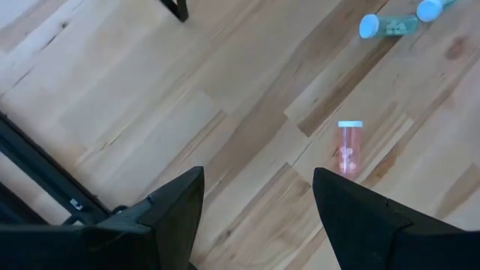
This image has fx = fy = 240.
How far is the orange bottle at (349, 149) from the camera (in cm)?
28.6
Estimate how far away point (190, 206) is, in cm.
8.3
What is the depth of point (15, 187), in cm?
26.0
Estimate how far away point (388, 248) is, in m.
0.06
